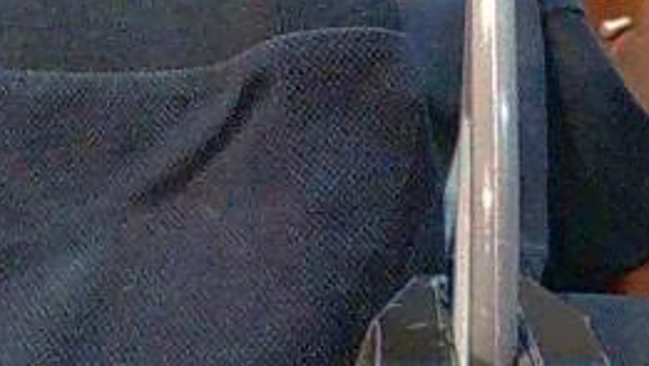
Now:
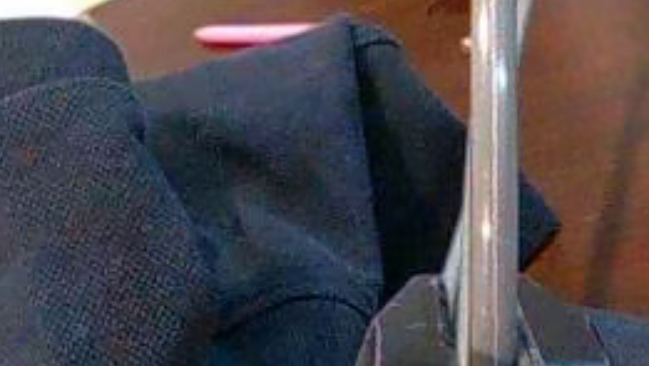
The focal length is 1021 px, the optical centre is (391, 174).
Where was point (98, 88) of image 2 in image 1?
[377, 21]
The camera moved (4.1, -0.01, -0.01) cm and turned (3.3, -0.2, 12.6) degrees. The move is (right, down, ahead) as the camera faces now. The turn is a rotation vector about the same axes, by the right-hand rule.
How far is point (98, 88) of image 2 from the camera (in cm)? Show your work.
Same point in image 1: (377, 21)
Lens distortion: small
With the camera's turn undone = (377, 21) rotated by (-3.3, 0.2, -12.6) degrees = (354, 87)
Parallax in x = 354 − 98 = 256 px
Pixels from centre = 354 − 391 = -37 px
Depth = (focal length × move right − pixels from centre × move ahead) / parallax = (1021 × 4.1 − (-37) × (-0.01)) / 256 = (4186.1 − 0.37) / 256 = 4185.73 / 256 = 16.4 cm
